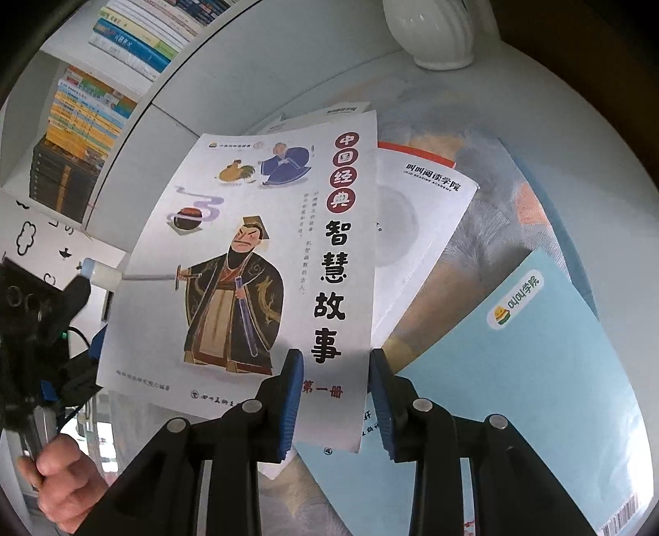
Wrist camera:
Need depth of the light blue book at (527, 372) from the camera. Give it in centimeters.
8.7cm.
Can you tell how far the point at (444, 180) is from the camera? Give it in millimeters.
145mm.
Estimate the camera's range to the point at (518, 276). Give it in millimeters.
108mm.
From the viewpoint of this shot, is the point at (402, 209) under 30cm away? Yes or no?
Yes.
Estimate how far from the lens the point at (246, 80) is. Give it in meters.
0.278m.
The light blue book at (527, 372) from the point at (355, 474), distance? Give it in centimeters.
10.6cm.
